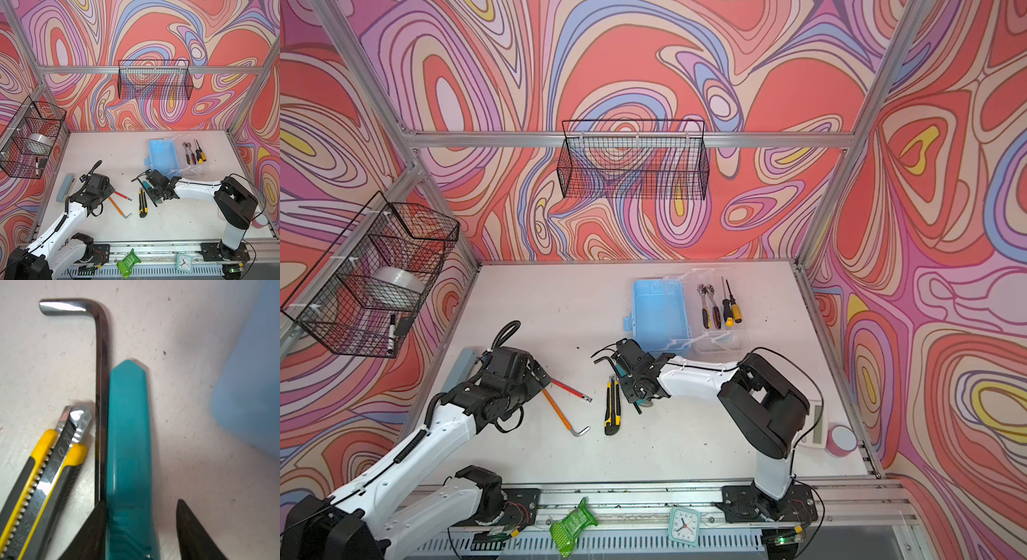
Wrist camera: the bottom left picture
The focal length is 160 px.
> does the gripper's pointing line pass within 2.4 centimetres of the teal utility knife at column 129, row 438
no
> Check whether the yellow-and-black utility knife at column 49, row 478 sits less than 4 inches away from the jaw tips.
yes
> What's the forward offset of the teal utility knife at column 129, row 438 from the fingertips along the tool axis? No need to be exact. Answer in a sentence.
The approach-axis offset between the TCP and the teal utility knife at column 129, row 438 is 2 centimetres.
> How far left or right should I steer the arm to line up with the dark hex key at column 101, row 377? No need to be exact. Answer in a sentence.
To line the gripper up with the dark hex key at column 101, row 377, it needs to move 2 centimetres left.
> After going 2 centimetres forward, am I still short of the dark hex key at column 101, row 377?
yes
